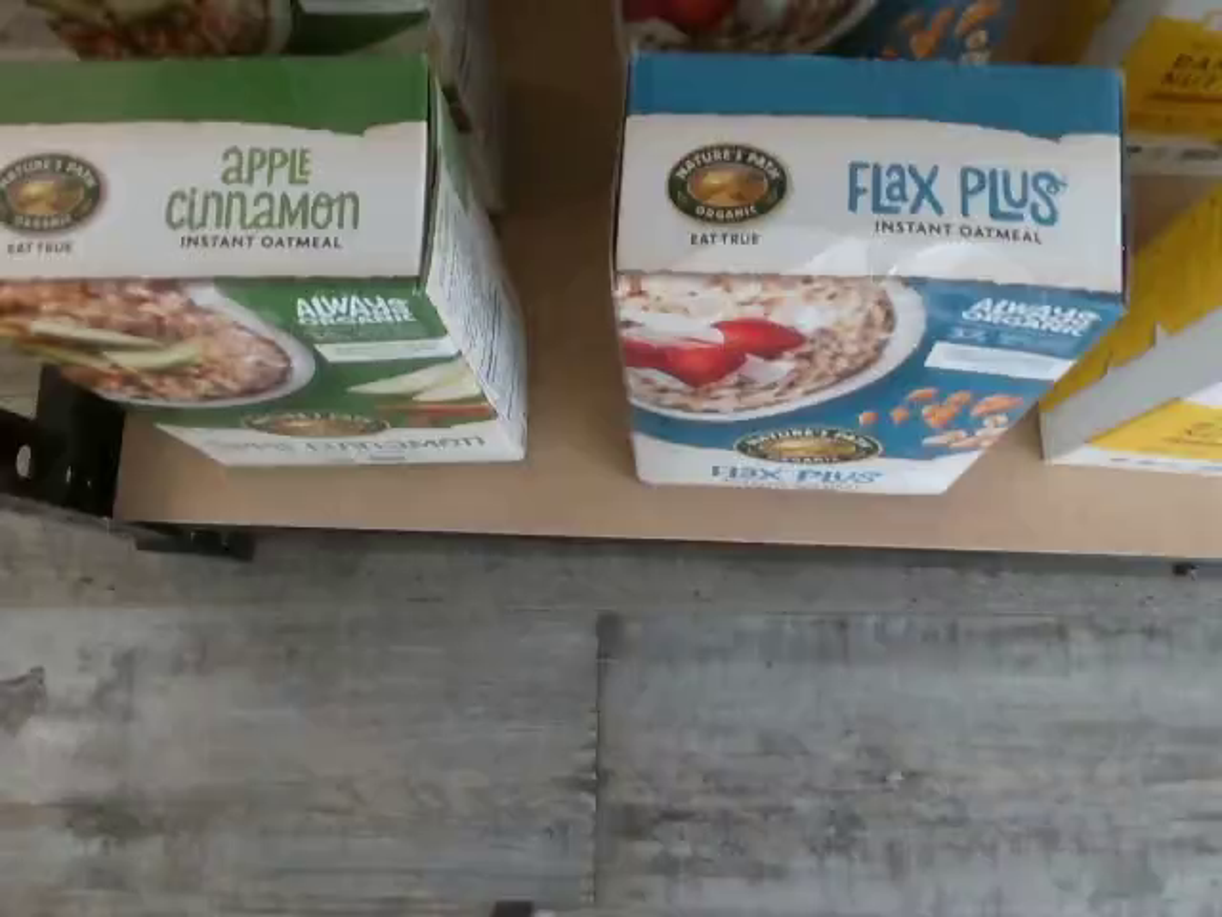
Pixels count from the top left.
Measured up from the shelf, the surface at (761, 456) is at 73 mm.
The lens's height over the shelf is 472 mm.
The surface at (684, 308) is 192 mm above the shelf.
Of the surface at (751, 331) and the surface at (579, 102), the surface at (751, 331) is higher.
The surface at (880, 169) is 205 mm above the shelf.
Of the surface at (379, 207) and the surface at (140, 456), the surface at (379, 207) is higher.
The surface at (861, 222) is 206 mm above the shelf.
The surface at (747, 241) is 205 mm above the shelf.
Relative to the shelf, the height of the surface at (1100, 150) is 203 mm.
